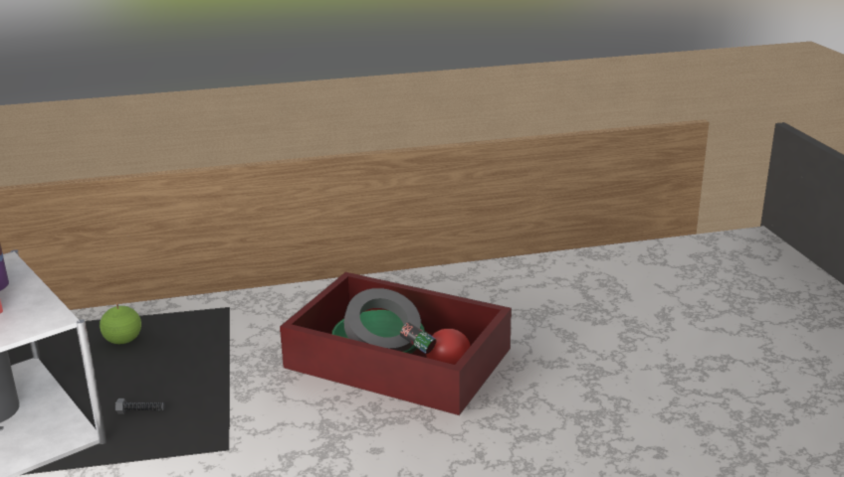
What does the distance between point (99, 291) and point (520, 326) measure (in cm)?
91.0

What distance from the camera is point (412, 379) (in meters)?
1.408

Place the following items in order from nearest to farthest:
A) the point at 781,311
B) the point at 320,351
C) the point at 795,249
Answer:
1. the point at 320,351
2. the point at 781,311
3. the point at 795,249

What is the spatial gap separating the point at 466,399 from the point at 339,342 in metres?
0.205

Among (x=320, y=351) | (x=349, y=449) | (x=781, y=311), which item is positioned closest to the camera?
(x=349, y=449)

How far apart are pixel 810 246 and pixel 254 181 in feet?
3.563

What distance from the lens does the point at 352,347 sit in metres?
1.435

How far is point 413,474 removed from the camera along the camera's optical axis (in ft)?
4.197

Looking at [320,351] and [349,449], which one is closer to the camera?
[349,449]

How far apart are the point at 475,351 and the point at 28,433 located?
2.094 ft

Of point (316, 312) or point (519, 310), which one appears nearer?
point (316, 312)

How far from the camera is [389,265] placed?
2134mm

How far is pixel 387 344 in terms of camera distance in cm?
146.3

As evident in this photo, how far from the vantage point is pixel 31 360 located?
5.038 ft

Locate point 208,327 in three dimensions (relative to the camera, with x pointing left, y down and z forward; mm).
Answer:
(357, 149, 1632)

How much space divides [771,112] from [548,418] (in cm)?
439.0

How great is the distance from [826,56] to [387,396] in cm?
578.0

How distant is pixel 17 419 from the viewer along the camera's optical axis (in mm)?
1392

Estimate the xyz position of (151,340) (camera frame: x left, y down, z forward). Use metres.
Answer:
(0.443, 0.167, 1.597)

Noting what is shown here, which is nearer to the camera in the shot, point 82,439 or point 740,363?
point 82,439

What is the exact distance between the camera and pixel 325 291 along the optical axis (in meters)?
1.583

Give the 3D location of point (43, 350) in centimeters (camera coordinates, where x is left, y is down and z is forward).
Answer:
(61.1, 18.1, 157.4)

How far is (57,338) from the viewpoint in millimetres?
1607
